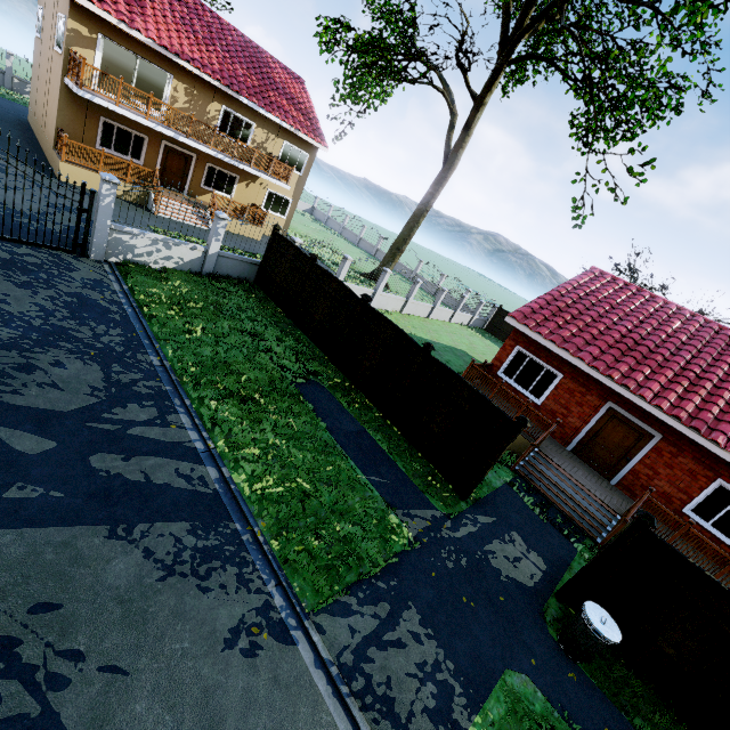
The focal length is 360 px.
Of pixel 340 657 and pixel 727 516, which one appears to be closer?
pixel 340 657

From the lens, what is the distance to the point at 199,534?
217 inches

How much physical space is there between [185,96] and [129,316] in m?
15.4

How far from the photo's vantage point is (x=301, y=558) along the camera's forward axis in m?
5.86

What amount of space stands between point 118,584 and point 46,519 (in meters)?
1.32

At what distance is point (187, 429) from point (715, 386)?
1549 cm

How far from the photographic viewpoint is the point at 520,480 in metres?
11.1

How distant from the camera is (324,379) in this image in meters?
11.0

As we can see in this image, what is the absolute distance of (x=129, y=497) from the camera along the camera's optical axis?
5.48 metres

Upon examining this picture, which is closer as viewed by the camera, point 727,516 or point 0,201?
point 727,516

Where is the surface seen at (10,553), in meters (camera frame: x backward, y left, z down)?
(-4.28, 4.15, 2.21)

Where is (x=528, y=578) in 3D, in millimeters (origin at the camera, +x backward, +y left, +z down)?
(-7750, -3475, 4541)

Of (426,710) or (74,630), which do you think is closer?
(74,630)

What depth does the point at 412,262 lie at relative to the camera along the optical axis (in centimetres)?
5703

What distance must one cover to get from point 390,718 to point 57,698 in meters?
3.69

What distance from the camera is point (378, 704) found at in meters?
4.69

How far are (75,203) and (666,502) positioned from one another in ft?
77.4

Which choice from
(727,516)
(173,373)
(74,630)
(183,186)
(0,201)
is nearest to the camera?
(74,630)

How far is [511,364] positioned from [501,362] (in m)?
0.41

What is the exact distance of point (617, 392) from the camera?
1223 cm

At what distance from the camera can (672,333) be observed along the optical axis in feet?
44.6

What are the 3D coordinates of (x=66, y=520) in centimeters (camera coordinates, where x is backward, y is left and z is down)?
(-484, 396, 206)

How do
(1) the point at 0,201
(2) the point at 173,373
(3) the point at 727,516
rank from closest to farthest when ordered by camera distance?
(2) the point at 173,373 < (3) the point at 727,516 < (1) the point at 0,201
